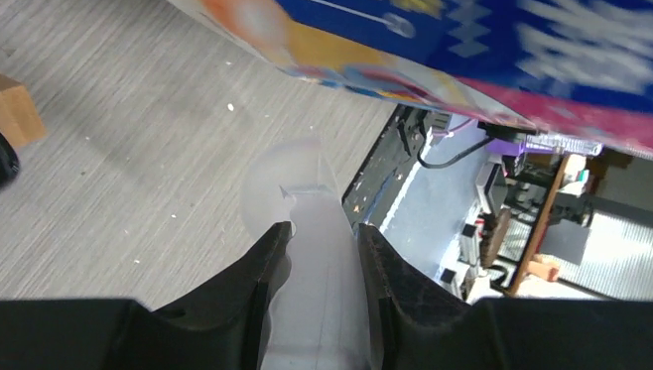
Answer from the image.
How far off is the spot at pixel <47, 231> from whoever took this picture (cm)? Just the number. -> 21.4
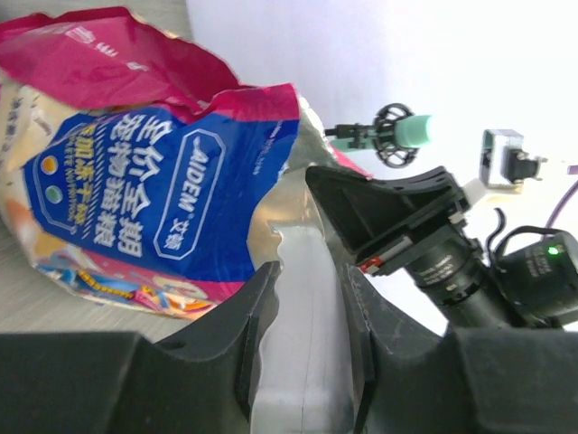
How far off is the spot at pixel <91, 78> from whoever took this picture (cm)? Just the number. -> 29.3
